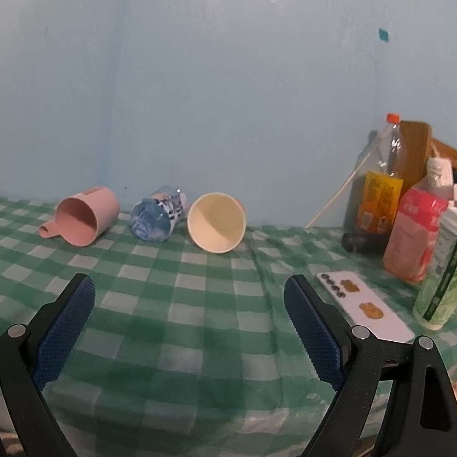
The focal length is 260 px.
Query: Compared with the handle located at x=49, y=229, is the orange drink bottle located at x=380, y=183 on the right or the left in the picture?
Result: right
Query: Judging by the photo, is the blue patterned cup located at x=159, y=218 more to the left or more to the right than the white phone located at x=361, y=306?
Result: left
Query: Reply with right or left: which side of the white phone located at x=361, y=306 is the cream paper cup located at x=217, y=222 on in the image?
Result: left
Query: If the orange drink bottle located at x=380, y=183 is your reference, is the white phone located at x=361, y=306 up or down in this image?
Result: down
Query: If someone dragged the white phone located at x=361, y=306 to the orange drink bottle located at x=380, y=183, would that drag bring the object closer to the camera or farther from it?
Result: farther
